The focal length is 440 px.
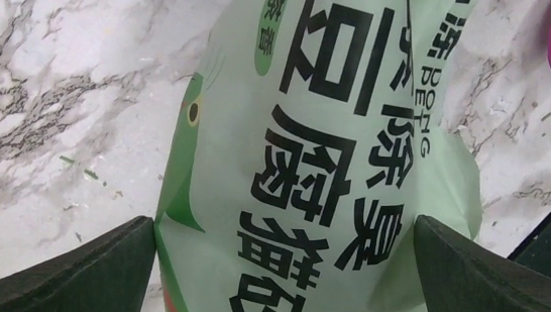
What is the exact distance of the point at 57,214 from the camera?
277 mm

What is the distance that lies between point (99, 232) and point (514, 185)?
0.925ft

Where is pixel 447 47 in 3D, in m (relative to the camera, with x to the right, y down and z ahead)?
(0.058, -0.036, 0.143)

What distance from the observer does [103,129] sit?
10.59 inches

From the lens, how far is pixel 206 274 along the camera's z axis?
0.458 feet

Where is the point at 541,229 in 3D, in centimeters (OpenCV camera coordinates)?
(19.7, 5.5, 30.8)

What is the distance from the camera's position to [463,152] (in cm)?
16.6

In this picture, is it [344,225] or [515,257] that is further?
[515,257]

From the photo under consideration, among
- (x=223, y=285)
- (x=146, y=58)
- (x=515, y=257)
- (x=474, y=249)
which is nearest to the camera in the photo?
(x=474, y=249)

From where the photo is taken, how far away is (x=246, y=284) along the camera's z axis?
0.444 feet

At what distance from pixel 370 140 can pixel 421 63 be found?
41 millimetres

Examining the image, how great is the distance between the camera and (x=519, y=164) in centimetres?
29.5

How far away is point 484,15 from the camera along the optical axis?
0.273m

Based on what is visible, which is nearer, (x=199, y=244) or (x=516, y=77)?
(x=199, y=244)

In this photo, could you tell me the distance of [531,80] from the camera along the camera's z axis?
0.930ft

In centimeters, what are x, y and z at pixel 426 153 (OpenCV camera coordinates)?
(5.3, -0.1, 15.1)

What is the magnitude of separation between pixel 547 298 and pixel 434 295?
2.00 inches

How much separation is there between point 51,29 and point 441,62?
21.7 cm

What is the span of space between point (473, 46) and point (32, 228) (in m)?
0.301

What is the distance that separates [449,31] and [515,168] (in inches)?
7.80

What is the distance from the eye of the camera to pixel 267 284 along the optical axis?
0.436ft

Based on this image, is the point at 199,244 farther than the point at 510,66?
No

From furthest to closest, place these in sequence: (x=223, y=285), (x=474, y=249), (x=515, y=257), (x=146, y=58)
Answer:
(x=515, y=257), (x=146, y=58), (x=223, y=285), (x=474, y=249)
